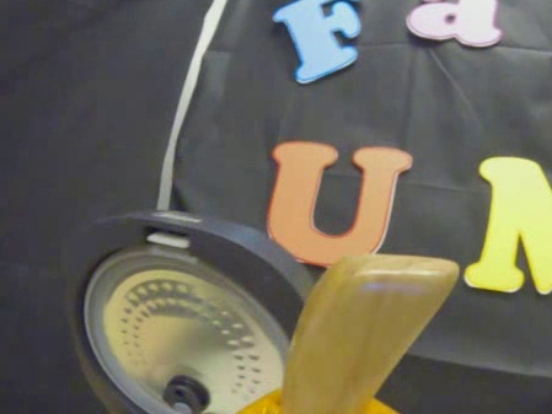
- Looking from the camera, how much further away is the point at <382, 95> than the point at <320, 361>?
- Approx. 76 centimeters
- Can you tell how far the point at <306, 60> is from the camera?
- Approx. 95 centimeters
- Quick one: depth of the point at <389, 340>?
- Approx. 8 centimeters
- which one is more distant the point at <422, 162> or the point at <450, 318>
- The point at <422, 162>
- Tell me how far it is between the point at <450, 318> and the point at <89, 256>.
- Approx. 65 centimeters
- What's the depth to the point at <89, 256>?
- Approx. 25 centimeters
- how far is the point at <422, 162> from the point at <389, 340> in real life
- Approx. 76 centimeters
